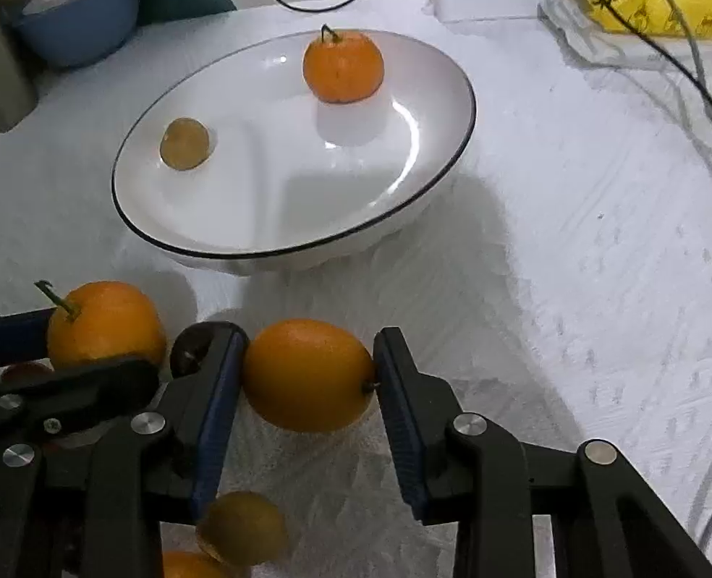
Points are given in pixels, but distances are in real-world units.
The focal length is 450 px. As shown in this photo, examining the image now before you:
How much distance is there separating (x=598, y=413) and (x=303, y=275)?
120 millimetres

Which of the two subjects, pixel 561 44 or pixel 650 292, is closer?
pixel 650 292

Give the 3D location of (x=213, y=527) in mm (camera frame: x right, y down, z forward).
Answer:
(-36, 67, 106)

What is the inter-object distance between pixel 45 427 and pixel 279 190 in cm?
14.2

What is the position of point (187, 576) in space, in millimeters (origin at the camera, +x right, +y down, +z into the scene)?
(-40, 78, 93)

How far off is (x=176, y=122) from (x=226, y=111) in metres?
0.042

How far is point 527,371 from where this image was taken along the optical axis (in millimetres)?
138

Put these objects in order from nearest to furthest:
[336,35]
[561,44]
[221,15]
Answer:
[336,35]
[561,44]
[221,15]

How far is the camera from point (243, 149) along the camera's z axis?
219mm

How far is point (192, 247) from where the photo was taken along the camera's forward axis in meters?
0.174

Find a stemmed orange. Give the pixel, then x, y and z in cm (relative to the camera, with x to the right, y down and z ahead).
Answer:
(344, 69), at (-0.4, -11.1, 20.7)

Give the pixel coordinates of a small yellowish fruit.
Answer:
(244,527)

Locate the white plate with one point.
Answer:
(196, 250)

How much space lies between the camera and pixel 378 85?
0.219m

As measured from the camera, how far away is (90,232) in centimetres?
20.6

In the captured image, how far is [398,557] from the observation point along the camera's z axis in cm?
11.2

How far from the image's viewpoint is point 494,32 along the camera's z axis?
263 millimetres

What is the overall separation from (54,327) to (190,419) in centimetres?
7.8

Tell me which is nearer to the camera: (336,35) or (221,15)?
(336,35)

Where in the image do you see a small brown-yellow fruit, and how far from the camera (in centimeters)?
[184, 142], 20.2 centimeters

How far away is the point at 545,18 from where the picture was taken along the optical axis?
0.269 meters
